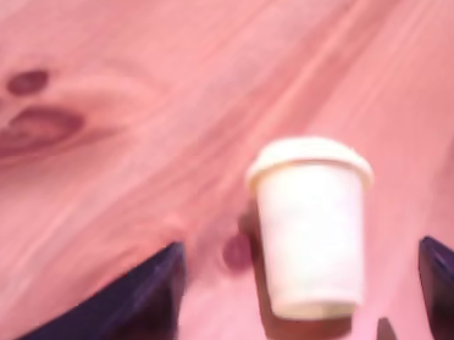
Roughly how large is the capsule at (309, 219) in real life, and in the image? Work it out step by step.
Actual size ≈ 4.9 cm
Edge pixels: (309, 137), (309, 319)
Apparent size = 319 - 137 = 182 px
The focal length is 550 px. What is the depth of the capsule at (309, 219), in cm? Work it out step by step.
Distance = focal length × actual size / apparent size = 550 × 4.9 / 182 = 14.8 cm
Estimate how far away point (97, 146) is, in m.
0.19
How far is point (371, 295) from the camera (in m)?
0.16
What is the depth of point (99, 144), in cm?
19.2
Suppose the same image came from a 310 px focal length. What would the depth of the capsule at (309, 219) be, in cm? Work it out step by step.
Distance = focal length × actual size / apparent size = 310 × 4.9 / 182 = 8.3 cm
